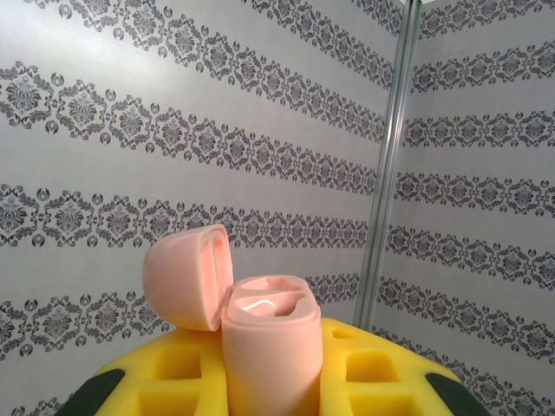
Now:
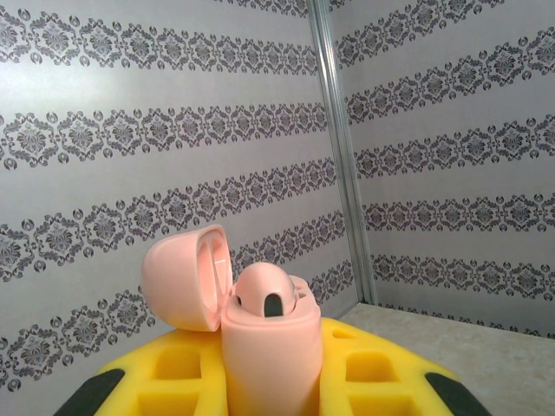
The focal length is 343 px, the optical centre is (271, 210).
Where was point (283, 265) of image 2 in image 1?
hidden
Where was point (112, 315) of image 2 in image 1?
[134, 310]
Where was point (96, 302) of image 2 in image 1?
[126, 293]
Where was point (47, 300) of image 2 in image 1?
[86, 276]
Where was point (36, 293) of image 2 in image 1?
[79, 266]
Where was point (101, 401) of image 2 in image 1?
on the gripper
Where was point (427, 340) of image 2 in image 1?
out of view
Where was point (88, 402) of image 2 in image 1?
on the gripper
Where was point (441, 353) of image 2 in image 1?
out of view
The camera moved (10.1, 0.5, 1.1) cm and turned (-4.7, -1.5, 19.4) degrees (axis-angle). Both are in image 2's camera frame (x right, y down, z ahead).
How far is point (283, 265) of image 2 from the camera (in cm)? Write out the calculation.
Match in image 1: hidden, so can't triangulate
Depth by eye ~ 73.3 cm
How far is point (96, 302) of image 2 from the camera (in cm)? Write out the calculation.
Match in image 1: (126, 293)
Lens distortion: small
With the camera's turn undone = (126, 293) rotated by (4.7, 1.5, -19.4) degrees = (169, 304)
Shift in x = 169 - 96 = 73 px
Pixels from centre = 169 - 271 = -102 px
Depth = (focal length * move right - pixels from centre * move ahead) / shift = (343 * 10.1 - (-102) * 1.1) / 73 = (3464.3 - (-112.2)) / 73 = 3576.5 / 73 = 49.0 cm
